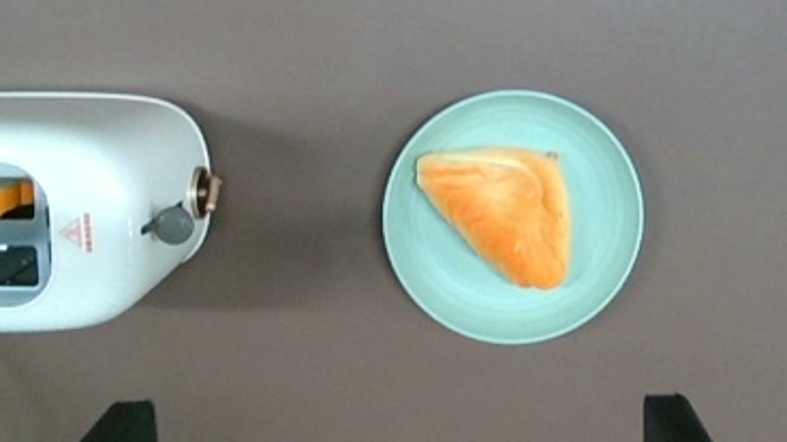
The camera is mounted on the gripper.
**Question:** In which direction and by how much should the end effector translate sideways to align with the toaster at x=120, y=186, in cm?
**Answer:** About 19.5 centimetres to the left, I think.

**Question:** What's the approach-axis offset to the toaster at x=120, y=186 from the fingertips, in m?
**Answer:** Roughly 0.334 metres.

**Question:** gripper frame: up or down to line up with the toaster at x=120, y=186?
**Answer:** It's down in the gripper's frame.

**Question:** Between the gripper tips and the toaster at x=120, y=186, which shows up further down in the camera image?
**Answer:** The gripper tips are further down in the camera image.

